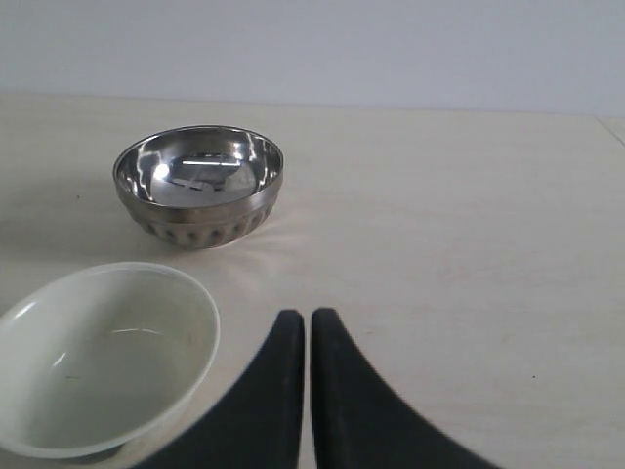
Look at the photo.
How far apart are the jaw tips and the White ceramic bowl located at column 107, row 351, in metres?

0.239 m

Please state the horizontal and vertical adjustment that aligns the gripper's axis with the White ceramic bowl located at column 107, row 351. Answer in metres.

0.128 m to the left; 0.119 m down

